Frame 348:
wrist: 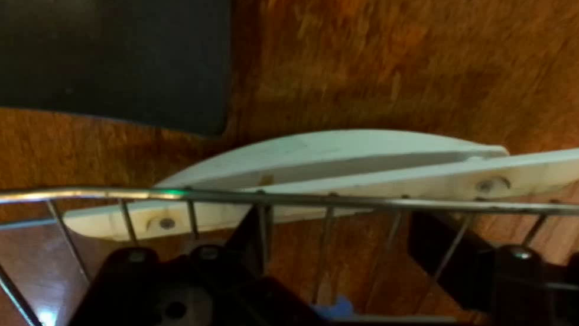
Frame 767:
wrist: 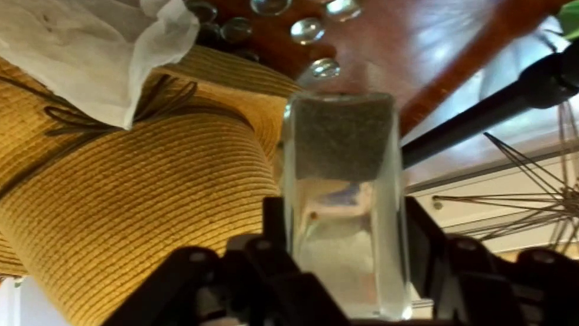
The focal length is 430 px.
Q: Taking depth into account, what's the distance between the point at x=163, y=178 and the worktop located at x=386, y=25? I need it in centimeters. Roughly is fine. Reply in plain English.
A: Just about 16 cm.
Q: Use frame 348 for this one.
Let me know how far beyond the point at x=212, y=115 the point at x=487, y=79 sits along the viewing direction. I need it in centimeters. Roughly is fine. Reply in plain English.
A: Roughly 3 cm farther from the camera.
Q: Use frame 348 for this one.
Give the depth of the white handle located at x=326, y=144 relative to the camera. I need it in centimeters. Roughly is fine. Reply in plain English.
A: Estimated at 17 cm.
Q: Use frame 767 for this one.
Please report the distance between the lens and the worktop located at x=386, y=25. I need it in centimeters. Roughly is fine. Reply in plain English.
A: The depth is 27 cm.
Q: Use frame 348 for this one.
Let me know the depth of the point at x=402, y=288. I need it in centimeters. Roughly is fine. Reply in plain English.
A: The depth is 26 cm.
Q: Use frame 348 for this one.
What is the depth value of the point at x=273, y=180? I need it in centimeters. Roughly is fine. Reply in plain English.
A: I'd say 16 cm.
